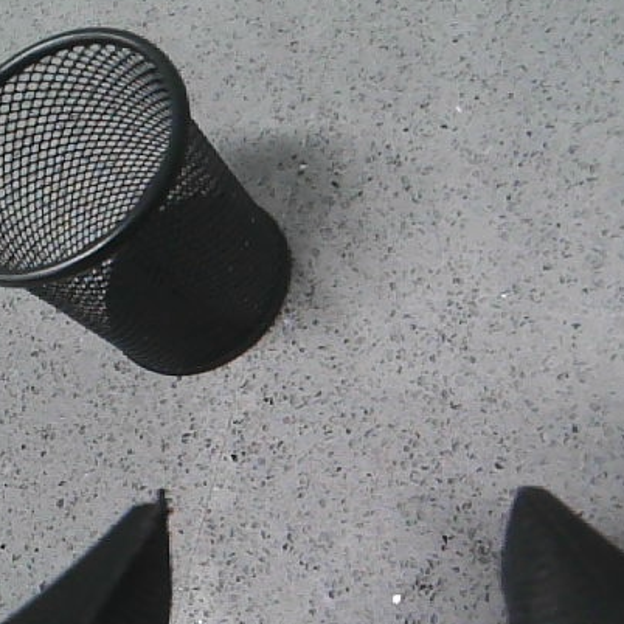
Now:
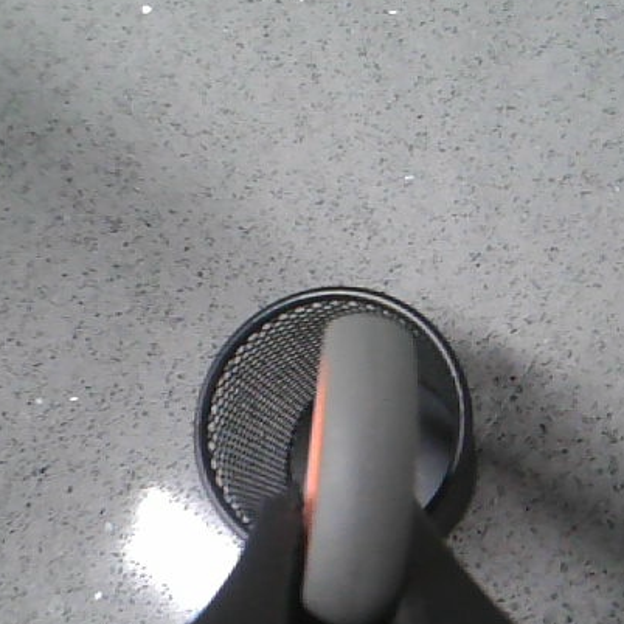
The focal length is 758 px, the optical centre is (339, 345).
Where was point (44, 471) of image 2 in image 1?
out of view
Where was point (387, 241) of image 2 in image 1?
hidden
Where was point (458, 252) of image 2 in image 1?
[212, 82]
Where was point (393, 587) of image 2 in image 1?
on the gripper
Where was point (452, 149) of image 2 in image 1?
[181, 9]
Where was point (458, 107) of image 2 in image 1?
out of view
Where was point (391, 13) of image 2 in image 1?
out of view
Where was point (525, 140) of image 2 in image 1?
out of view
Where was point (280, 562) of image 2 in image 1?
on the gripper
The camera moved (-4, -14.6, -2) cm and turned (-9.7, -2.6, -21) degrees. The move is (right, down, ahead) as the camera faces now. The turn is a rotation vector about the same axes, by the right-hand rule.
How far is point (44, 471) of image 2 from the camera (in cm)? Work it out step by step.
In image 1: out of view, so can't triangulate
Depth by eye: about 36.2 cm
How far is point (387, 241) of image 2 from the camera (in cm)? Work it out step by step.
In image 1: hidden, so can't triangulate
Depth by eye: about 35.8 cm
